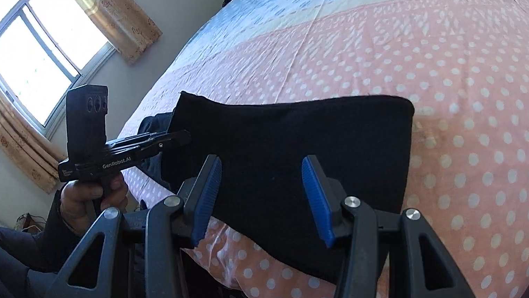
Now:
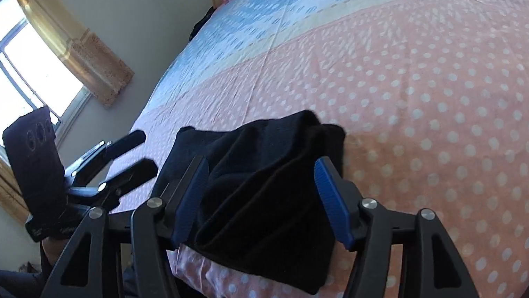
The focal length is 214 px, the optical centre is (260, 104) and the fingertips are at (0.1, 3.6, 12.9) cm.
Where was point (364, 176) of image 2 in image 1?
[421, 163]
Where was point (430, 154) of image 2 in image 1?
[487, 151]
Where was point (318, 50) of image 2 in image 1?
[370, 25]
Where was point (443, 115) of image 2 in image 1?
[500, 113]
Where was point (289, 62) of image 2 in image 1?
[337, 33]
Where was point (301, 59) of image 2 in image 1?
[351, 32]
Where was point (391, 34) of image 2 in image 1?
[449, 24]
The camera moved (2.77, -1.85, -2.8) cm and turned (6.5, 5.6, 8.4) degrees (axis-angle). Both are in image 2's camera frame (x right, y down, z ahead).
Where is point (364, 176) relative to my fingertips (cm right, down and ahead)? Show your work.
In image 1: (421, 163)
Lens distortion: too large to triangulate
Estimated depth ≈ 15.5 cm
Right of the camera ≈ 8.7 cm
Down from the camera ≈ 5.9 cm
From the fingertips = (right, down, depth) - fingertips = (8.7, 5.9, 15.5) - (0.1, 3.6, 12.9) = (8.6, 2.3, 2.6) cm
Between the fingers? no
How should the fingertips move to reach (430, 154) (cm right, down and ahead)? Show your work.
In image 1: (487, 151)
Lens distortion: too large to triangulate
Estimated depth ≈ 12.5 cm
Right of the camera ≈ 13.4 cm
Down from the camera ≈ 3.9 cm
From the fingertips = (right, down, depth) - fingertips = (13.4, 3.9, 12.5) - (0.1, 3.6, 12.9) = (13.3, 0.3, -0.4) cm
Between the fingers? no
